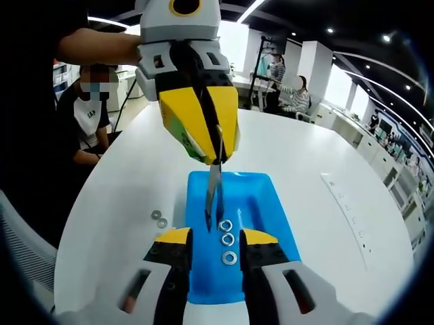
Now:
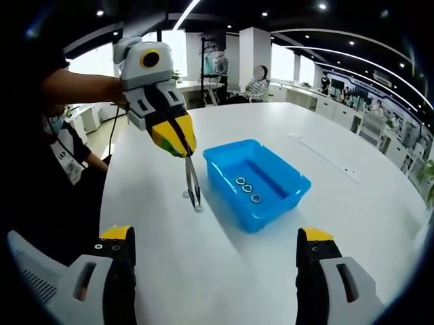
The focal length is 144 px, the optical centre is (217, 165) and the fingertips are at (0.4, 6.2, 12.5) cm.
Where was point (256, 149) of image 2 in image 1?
[265, 189]
